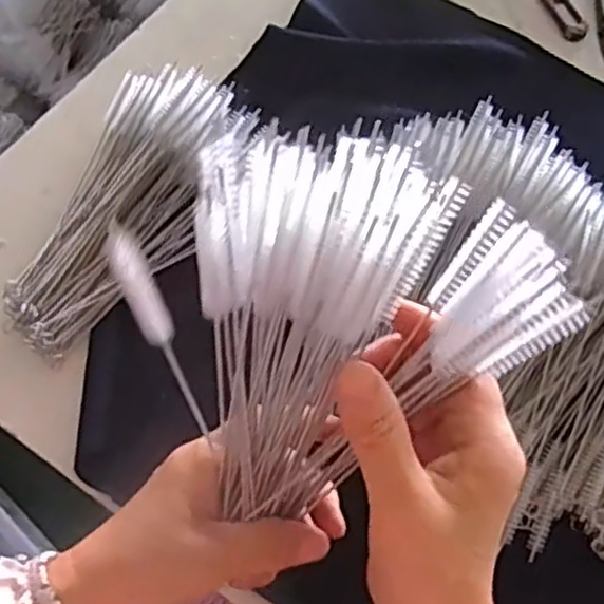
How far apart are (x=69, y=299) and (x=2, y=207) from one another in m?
0.092

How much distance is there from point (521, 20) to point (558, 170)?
0.654 ft

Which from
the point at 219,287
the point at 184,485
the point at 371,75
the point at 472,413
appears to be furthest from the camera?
the point at 371,75

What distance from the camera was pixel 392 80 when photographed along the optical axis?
0.590 meters

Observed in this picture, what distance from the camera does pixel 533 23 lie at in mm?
630

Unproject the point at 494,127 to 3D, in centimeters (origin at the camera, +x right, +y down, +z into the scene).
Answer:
(12.9, -11.7, 51.3)

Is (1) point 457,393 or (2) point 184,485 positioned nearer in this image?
(1) point 457,393

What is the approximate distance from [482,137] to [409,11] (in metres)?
0.182

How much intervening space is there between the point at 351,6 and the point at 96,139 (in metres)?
0.241

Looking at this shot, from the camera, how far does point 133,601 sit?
0.328 meters

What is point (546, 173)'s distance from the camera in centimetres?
49.8

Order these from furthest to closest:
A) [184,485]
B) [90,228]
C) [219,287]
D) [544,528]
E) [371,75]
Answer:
[371,75], [90,228], [544,528], [184,485], [219,287]

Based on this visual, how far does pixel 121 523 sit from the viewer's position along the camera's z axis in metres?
0.338

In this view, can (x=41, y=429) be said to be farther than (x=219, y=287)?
Yes

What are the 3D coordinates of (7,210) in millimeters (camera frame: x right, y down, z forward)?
(-205, -64, 531)

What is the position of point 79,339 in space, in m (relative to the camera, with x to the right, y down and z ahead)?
(-0.144, 0.024, 0.495)

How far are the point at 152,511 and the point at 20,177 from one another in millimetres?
301

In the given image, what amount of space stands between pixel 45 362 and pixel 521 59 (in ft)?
1.378

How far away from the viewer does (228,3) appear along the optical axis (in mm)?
623

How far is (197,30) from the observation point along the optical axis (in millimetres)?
606

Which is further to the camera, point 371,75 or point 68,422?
point 371,75

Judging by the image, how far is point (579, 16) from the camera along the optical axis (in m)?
0.633

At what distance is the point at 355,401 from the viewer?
0.931 feet
